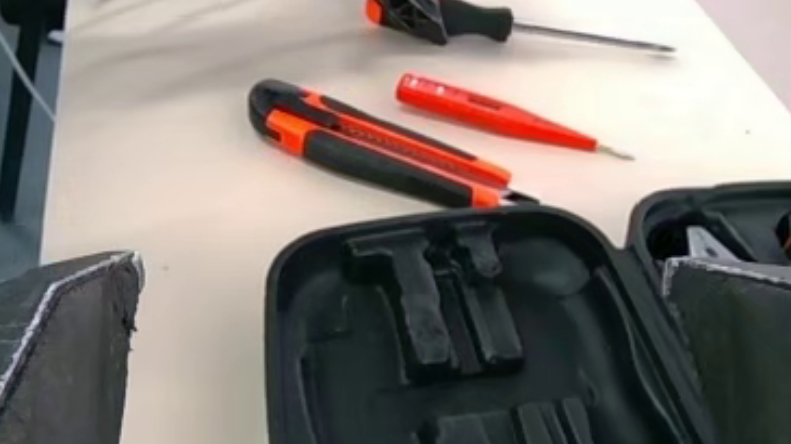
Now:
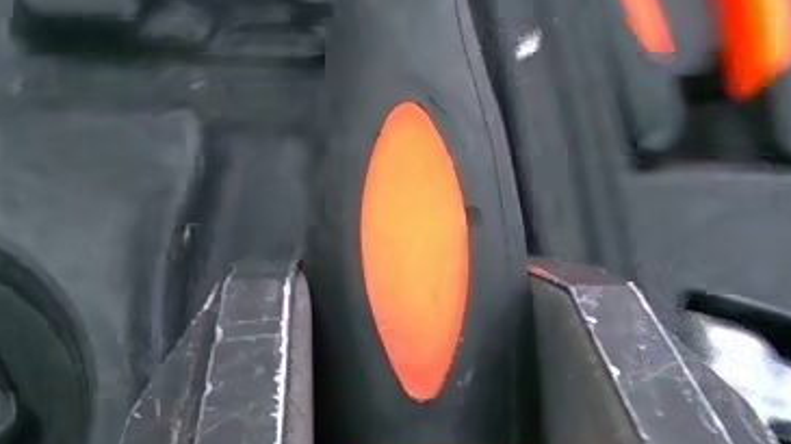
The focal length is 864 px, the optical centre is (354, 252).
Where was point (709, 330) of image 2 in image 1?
out of view
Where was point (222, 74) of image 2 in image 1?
out of view
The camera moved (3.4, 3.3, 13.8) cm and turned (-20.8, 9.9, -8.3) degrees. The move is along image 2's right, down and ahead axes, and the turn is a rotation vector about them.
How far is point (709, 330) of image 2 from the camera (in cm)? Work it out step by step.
Same point in image 1: out of view, so can't triangulate
Depth ≈ 15.4 cm
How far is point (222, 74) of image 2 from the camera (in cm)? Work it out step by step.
Same point in image 1: out of view, so can't triangulate
Depth ≈ 15.6 cm
